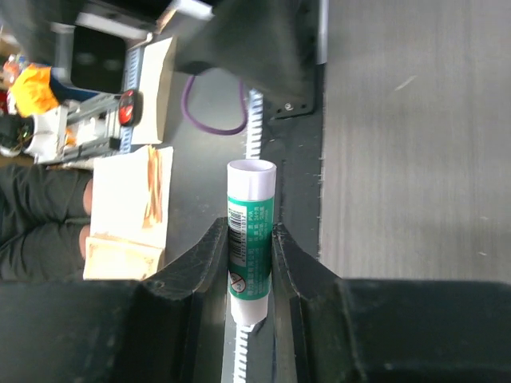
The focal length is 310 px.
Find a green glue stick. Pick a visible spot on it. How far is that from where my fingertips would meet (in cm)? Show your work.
Where the fingertips would meet: pixel (250, 229), depth: about 14.9 cm
Green glue stick: pixel (251, 177), depth: about 11.8 cm
Ahead = object depth - fingertip depth = 11.8 - 14.9 = -3.1 cm
Right of the fingertips: about 0.1 cm
Down from the fingertips: about -2.3 cm
Distance = sqrt(ahead^2 + right^2 + down^2) = sqrt((-3.1)^2 + 0.1^2 + (-2.3)^2) = 3.9 cm
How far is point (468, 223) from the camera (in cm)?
30.8
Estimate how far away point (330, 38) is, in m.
0.422
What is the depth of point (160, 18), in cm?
19.8
